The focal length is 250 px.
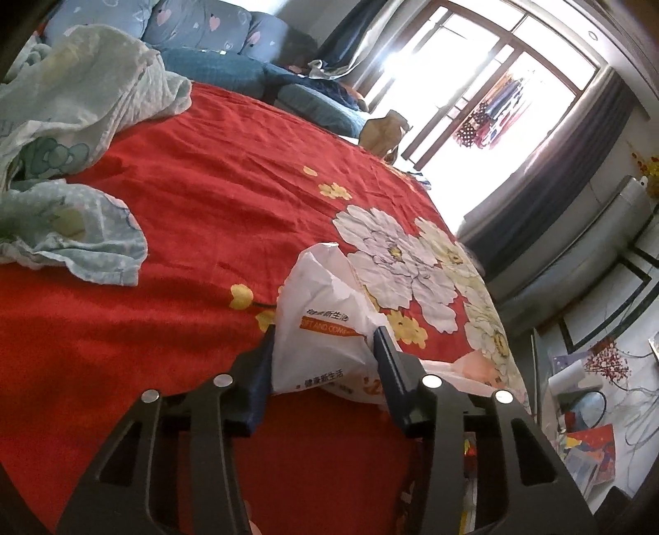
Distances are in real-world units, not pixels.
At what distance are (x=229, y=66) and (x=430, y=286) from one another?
1.854m

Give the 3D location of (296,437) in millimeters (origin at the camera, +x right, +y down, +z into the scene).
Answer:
(-14, 76, 96)

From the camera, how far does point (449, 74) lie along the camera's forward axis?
5.357ft

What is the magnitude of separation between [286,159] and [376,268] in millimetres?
154

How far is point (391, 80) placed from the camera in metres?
1.944

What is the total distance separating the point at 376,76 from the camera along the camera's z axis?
1.990 meters

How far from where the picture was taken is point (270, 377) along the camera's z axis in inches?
3.55

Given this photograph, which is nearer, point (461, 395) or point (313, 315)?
point (461, 395)

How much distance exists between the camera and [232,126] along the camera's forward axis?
248mm

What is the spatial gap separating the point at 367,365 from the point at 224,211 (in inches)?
5.23

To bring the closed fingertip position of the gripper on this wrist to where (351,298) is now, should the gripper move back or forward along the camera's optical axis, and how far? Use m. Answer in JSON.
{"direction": "back", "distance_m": 0.022}

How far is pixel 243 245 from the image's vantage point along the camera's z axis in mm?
151

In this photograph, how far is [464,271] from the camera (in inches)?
13.26

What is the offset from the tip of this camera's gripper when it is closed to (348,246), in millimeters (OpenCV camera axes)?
(18, -55, 83)

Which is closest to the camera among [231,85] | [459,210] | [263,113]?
[263,113]

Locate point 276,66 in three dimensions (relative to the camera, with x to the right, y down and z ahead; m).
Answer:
(-0.462, -1.829, 1.690)

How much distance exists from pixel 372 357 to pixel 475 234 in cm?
203.2

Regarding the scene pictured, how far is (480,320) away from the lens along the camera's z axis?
267 mm

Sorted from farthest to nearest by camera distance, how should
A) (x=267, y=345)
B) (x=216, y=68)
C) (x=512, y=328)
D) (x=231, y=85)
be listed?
(x=512, y=328) > (x=231, y=85) > (x=216, y=68) > (x=267, y=345)

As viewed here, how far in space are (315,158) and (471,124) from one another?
2.810 meters

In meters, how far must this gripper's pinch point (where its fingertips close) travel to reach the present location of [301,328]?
0.034

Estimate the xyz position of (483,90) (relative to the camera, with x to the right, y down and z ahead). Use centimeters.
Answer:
(143.1, -165.1, 154.7)

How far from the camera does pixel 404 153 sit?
2.166 metres

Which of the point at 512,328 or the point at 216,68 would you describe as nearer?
the point at 216,68

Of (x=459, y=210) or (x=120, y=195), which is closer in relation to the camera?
(x=120, y=195)

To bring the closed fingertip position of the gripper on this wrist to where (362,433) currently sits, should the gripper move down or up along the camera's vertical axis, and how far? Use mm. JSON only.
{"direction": "down", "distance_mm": 51}

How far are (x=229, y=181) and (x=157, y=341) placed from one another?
138 millimetres
